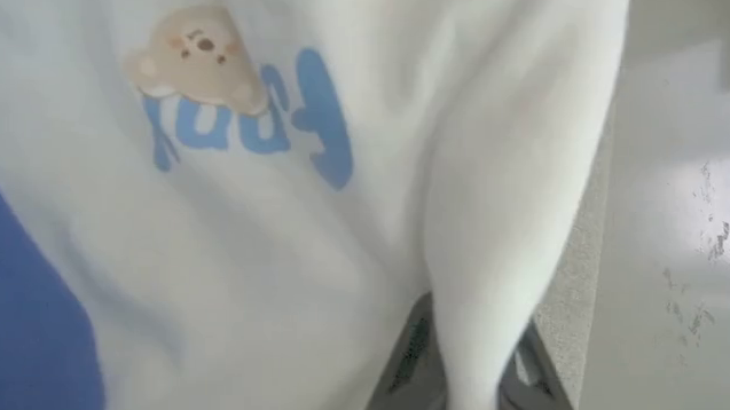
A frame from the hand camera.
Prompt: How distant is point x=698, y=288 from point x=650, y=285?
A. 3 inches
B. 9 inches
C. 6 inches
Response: C.

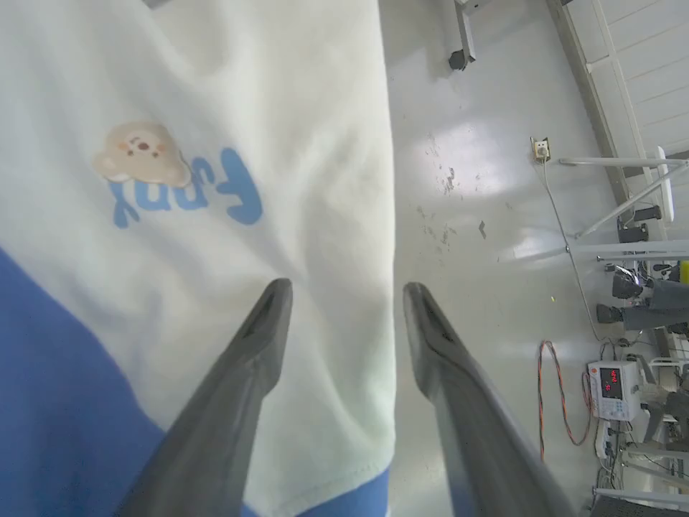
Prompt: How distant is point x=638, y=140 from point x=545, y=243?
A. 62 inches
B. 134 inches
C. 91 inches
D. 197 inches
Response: A.

